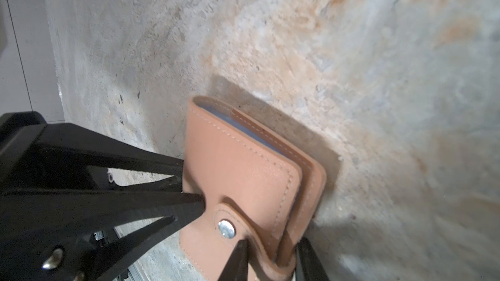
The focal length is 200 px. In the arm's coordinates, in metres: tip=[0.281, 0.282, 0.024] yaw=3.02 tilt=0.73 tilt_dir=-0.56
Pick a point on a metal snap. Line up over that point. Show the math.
Metal snap: pixel (226, 227)
Going straight down, the gripper lands at: (268, 252)
Error right in the picture: about -0.023 m
Error up in the picture: about 0.005 m
Picture right, in the arm's axes = (cos(yaw), sin(yaw)) = (cos(3.02), sin(3.02)) = (-0.993, 0.121)
Picture up, in the arm's axes = (-sin(yaw), cos(yaw)) = (-0.121, -0.993)
Move = error right * picture right + error up * picture up = -0.023 * (-0.993, 0.121) + 0.005 * (-0.121, -0.993) = (0.022, -0.008) m
Goal = tip + move = (0.281, 0.282) + (0.022, -0.008) = (0.303, 0.274) m
Length of the move = sqrt(0.022^2 + (-0.008)^2) = 0.023 m
Lined up before the move (within 0.02 m)? 0.023 >= 0.02, so no
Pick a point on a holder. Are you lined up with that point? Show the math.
Holder: pixel (243, 165)
Going straight down, the gripper lands at: (268, 252)
Error right in the picture: about -0.012 m
Error up in the picture: about 0.037 m
Picture right, in the arm's axes = (cos(yaw), sin(yaw)) = (cos(3.02), sin(3.02)) = (-0.993, 0.121)
Picture up, in the arm's axes = (-sin(yaw), cos(yaw)) = (-0.121, -0.993)
Move = error right * picture right + error up * picture up = -0.012 * (-0.993, 0.121) + 0.037 * (-0.121, -0.993) = (0.007, -0.038) m
Goal = tip + move = (0.281, 0.282) + (0.007, -0.038) = (0.288, 0.244) m
Length of the move = sqrt(0.007^2 + (-0.038)^2) = 0.039 m
Lined up (within 0.02 m)? 0.039 >= 0.02, so no
